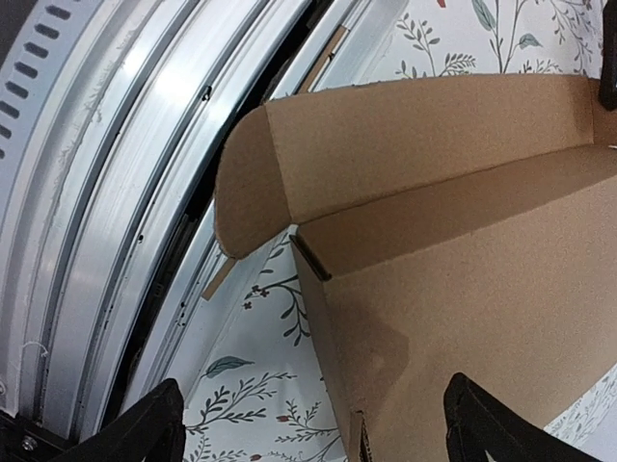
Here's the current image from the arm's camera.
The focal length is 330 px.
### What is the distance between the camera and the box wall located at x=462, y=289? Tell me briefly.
The box wall located at x=462, y=289 sits about 0.109 m away.

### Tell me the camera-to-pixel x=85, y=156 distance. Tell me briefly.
About 0.126 m from the camera.

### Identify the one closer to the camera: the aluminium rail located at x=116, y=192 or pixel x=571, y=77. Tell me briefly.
The aluminium rail located at x=116, y=192 is in front.

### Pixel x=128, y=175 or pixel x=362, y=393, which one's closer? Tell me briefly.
Pixel x=362, y=393, I think.

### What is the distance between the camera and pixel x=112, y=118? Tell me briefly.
I'd estimate 0.126 m.

